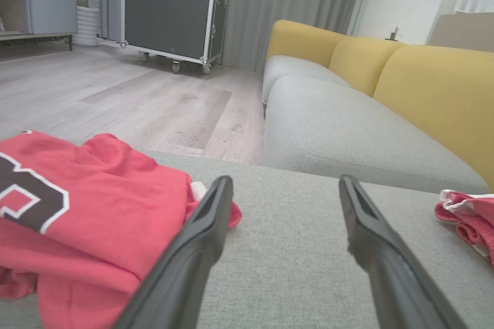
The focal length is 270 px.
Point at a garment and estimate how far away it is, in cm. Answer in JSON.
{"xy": [67, 213], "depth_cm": 15.7}
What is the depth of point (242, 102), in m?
2.04
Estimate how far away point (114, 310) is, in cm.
13.7
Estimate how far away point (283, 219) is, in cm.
29.4
